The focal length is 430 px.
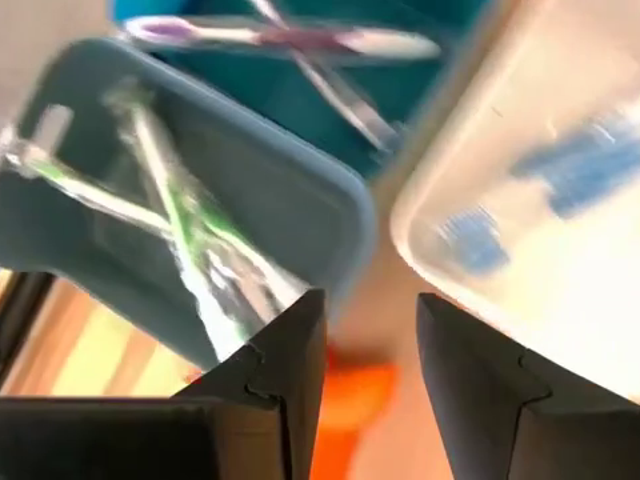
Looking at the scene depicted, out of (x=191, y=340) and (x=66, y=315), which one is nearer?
(x=191, y=340)

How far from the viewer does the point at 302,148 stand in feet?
0.707

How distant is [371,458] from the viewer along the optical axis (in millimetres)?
278

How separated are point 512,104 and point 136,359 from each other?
0.304m

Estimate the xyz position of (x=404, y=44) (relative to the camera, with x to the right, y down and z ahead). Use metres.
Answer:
(0.050, -0.114, 0.251)

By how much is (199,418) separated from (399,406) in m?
0.265

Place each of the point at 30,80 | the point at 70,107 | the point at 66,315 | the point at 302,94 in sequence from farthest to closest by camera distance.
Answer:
the point at 30,80 > the point at 66,315 > the point at 302,94 > the point at 70,107

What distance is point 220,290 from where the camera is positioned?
0.247 meters

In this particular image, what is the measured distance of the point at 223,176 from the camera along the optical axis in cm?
29.6

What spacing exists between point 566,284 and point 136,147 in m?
0.271

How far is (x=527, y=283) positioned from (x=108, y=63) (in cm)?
27.0

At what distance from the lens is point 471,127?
0.882ft

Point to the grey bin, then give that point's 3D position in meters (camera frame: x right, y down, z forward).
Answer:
(51, 240), at (-0.158, 0.000, 0.257)

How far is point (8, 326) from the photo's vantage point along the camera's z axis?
12.19 inches

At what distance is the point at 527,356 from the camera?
0.069 m

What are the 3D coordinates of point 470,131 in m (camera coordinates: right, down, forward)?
(0.094, -0.068, 0.269)

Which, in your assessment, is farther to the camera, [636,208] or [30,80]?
[30,80]

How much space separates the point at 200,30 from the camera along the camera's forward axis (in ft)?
0.745
